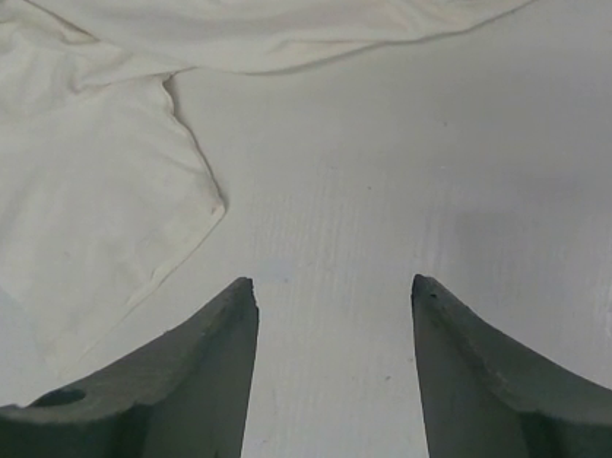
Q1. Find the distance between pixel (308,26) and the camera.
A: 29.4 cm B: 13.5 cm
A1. A

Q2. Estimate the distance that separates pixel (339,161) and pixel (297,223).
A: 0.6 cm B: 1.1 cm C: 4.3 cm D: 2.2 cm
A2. C

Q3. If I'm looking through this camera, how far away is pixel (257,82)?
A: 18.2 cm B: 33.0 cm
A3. B

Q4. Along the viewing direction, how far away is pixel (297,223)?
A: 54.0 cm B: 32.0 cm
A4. B

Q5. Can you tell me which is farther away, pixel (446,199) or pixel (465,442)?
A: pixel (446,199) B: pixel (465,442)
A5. A

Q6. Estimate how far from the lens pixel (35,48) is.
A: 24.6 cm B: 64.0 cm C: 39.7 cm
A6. C

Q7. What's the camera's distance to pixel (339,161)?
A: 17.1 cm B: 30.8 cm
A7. B

